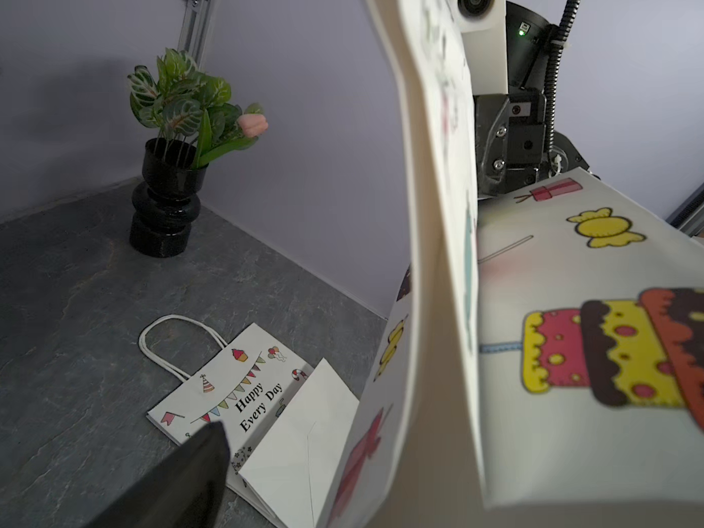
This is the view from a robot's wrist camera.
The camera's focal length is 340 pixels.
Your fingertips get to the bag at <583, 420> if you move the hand 38 mm right, 28 mm up and 16 mm back.
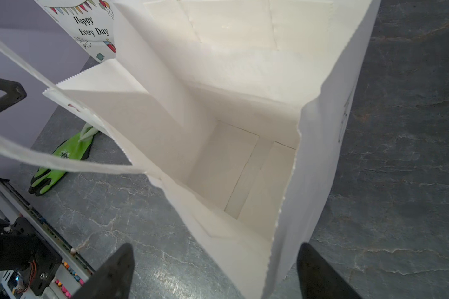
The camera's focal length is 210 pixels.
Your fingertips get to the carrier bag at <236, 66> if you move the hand 21 mm right, 51 mm up and 154 mm forward.
